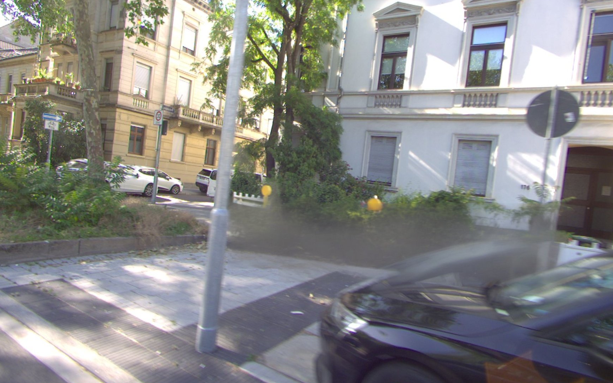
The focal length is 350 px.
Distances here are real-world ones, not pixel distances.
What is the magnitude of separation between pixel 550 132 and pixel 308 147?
8.15 metres

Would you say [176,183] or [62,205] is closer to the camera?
[62,205]

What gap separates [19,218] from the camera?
18.2 ft

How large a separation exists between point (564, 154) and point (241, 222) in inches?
379

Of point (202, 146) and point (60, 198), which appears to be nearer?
point (60, 198)

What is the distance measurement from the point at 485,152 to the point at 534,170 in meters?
1.52

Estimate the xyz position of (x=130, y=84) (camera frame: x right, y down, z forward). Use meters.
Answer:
(-11.62, -6.77, 23.27)

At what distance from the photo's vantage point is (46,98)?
2242cm

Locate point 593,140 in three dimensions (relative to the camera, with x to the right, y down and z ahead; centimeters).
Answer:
(829, -142, 996)

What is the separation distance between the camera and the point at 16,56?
31.3 metres

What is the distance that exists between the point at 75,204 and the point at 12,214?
0.84m

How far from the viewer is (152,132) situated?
81.1ft

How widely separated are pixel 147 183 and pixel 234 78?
1638 centimetres

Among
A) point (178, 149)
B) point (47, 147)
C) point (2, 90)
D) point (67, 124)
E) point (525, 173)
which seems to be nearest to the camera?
point (525, 173)

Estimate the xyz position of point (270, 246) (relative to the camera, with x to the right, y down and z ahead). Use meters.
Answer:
(-0.69, 1.03, 6.84)

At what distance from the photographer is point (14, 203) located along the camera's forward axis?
5.65m

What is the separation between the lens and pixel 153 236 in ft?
21.3

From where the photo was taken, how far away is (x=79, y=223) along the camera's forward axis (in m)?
5.99

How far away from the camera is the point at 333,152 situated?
13163 mm

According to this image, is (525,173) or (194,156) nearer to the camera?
(525,173)

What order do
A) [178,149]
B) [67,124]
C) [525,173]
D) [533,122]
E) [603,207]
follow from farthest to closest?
1. [178,149]
2. [67,124]
3. [603,207]
4. [525,173]
5. [533,122]

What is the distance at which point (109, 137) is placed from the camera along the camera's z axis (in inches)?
907

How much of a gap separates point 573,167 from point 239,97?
1380 centimetres
